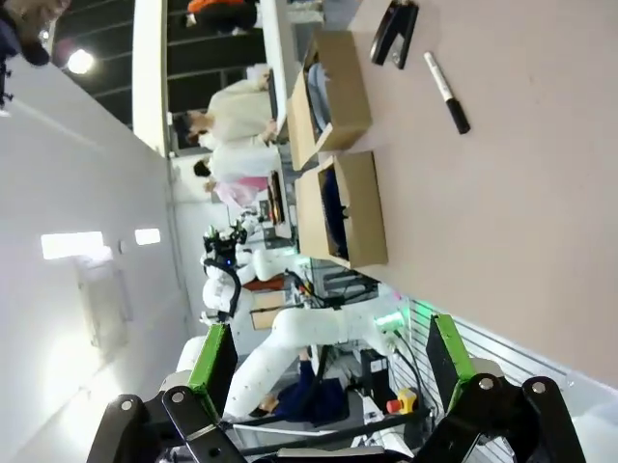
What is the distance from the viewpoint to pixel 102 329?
255.1 centimetres

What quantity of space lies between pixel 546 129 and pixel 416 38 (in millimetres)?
279

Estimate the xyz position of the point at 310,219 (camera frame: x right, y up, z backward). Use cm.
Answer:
(0.3, 5.3, -98.9)

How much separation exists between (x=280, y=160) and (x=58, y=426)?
2381 millimetres

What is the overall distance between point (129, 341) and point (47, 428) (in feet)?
5.376

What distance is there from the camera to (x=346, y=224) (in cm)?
72.5

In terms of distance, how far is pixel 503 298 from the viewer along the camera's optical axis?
1.227 ft

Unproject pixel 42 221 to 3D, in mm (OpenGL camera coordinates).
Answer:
(-1808, 116, -1914)

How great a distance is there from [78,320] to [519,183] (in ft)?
9.124

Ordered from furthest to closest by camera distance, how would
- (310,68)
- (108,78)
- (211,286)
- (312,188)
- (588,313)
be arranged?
(108,78)
(211,286)
(312,188)
(310,68)
(588,313)

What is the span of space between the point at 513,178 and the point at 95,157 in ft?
11.304

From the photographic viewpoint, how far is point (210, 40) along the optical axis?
17.699 feet

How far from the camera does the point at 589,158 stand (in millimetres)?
224

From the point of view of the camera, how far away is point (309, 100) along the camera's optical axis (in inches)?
33.46

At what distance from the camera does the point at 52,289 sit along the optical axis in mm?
1925

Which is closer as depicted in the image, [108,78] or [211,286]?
[211,286]

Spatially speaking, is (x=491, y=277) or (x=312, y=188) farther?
(x=312, y=188)

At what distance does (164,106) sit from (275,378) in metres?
5.603

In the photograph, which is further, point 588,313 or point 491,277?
point 491,277

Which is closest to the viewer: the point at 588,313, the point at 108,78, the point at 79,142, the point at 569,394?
the point at 588,313

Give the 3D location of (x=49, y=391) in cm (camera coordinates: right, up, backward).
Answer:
(-159.9, -94.2, -160.5)

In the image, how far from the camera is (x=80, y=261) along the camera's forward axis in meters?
2.388

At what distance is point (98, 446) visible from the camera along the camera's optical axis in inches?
2.83
